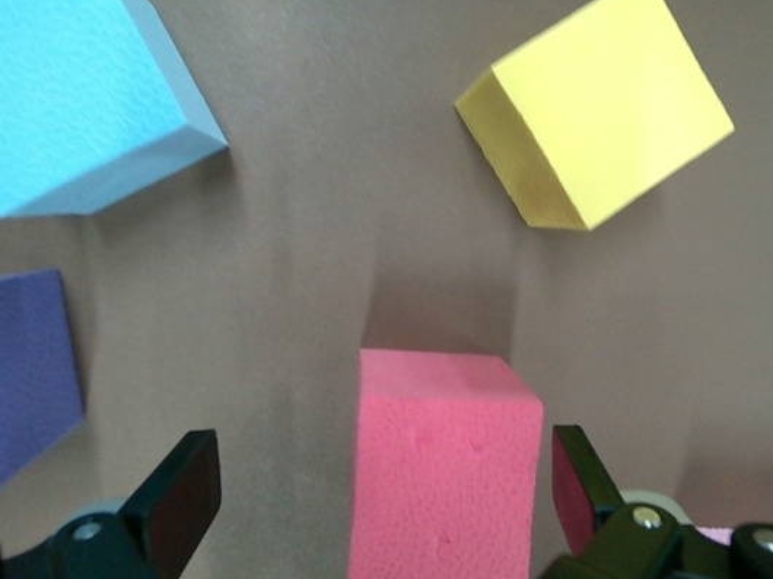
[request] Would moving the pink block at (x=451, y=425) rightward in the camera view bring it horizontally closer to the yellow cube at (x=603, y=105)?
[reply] yes
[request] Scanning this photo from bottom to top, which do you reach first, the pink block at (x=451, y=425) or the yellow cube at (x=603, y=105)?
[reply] the pink block
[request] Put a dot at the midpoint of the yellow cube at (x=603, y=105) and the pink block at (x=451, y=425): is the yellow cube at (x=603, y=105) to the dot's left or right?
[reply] right
